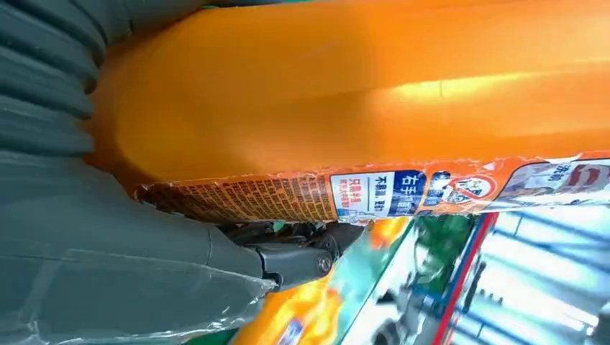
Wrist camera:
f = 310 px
range to the point at (383, 264) - 820 mm
farther item, the point at (312, 330) vs the point at (360, 250) - the point at (360, 250)
viewer distance to the point at (376, 228) - 582 mm
straight-line distance the point at (312, 330) to the point at (383, 264) - 432 mm
